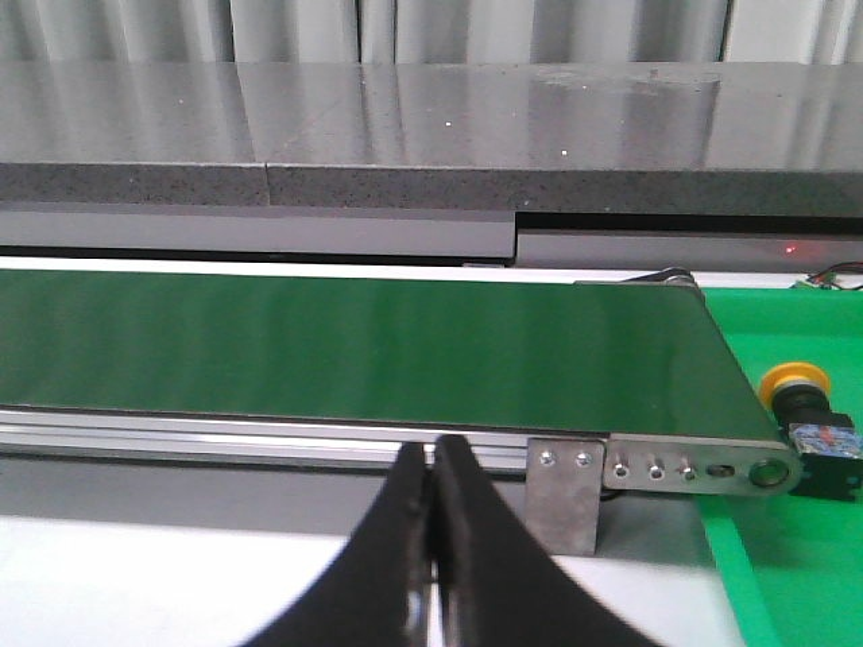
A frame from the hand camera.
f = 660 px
1. How wide is the steel bracket, so I know how far to open the claw?
around 3.3 centimetres
2. For this image, determine the depth of the steel bracket.
around 30.6 centimetres
3. Let me know the depth of the green conveyor belt.
around 35.3 centimetres
